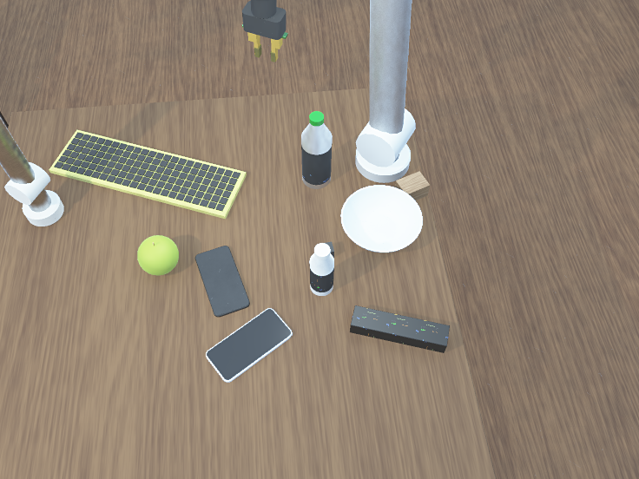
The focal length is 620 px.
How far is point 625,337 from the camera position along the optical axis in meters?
1.897

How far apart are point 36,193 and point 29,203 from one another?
0.028 meters

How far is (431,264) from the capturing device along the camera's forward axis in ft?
4.317

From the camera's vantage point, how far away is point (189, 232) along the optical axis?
4.448ft

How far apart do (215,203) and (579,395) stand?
3.902ft

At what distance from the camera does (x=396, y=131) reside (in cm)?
133.3

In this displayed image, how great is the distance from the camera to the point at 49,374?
1.180 m

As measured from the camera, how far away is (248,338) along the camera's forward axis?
3.979 feet

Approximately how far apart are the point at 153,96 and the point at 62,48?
0.502 metres

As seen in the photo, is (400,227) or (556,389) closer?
(400,227)

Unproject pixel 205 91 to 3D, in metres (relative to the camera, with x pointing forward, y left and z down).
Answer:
(2.459, 0.449, -0.582)

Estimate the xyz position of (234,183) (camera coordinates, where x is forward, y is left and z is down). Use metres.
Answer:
(1.408, 0.191, -0.126)

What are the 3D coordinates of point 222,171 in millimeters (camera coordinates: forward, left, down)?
(1427, 221, -156)

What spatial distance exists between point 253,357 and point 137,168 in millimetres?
541

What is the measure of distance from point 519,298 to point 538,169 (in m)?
0.547

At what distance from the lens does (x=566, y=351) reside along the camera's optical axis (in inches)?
73.74

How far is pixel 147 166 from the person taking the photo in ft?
4.707

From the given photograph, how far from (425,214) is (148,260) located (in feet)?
1.975

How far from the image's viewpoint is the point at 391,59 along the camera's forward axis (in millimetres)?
1172
